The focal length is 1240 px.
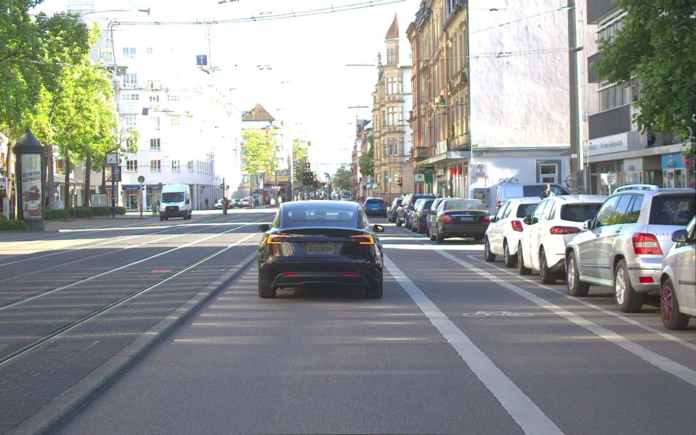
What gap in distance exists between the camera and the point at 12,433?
7.99 metres

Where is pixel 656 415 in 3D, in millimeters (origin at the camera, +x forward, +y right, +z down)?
(8812, 2207, 1425)

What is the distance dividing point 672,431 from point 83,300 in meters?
11.3

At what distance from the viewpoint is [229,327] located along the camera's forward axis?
47.8 feet

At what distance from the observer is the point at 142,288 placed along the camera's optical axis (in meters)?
19.4

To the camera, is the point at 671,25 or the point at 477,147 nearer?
the point at 671,25

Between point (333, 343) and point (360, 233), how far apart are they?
4627 millimetres

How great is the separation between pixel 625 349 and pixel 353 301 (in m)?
5.97

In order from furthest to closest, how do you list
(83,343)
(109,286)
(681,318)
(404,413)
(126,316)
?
(109,286) > (126,316) > (681,318) > (83,343) > (404,413)

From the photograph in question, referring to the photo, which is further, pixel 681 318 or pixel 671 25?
pixel 671 25

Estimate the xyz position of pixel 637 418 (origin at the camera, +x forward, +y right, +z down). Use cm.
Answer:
(878, 207, 144)

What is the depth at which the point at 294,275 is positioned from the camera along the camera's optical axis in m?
17.0

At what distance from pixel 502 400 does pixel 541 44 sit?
63229mm

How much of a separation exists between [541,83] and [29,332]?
196 ft

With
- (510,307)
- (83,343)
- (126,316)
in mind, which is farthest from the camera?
(510,307)

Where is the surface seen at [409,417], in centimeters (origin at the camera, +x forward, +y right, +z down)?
(878, 45, 144)

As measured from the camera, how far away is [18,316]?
15.6 metres

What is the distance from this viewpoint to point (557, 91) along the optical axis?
233ft

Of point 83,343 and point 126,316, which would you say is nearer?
point 83,343

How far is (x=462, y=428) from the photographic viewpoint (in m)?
8.38

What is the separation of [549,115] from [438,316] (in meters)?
56.7

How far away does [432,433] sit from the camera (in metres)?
8.21

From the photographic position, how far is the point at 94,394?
31.4 feet
